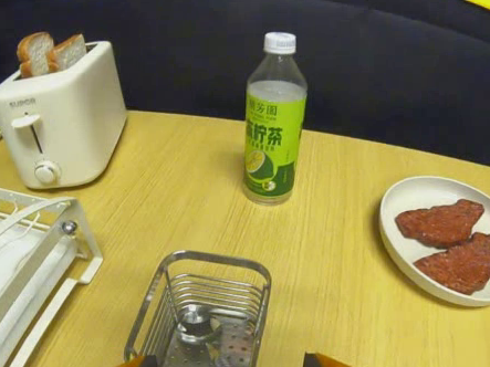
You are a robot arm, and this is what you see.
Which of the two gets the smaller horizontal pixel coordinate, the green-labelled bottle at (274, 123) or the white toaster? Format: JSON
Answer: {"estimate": "the white toaster"}
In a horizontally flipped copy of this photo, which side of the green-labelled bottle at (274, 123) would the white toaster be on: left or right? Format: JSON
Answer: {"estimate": "right"}
